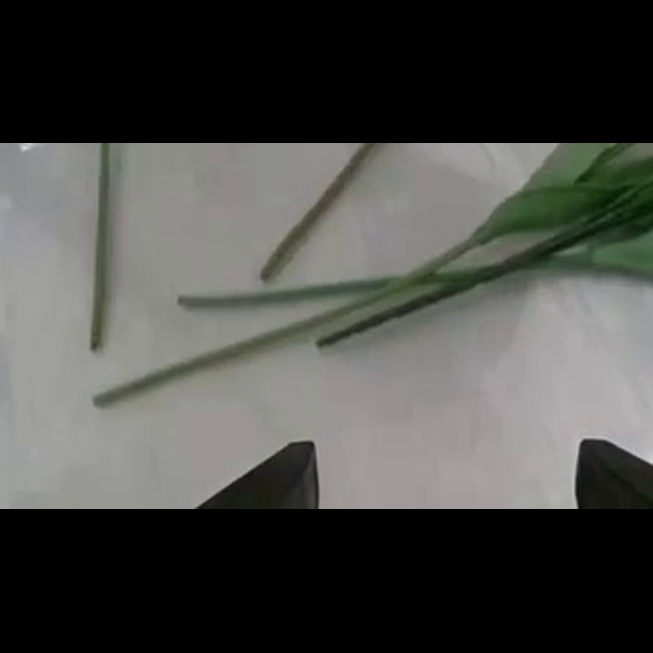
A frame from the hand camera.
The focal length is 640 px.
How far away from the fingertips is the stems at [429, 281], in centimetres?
16.1
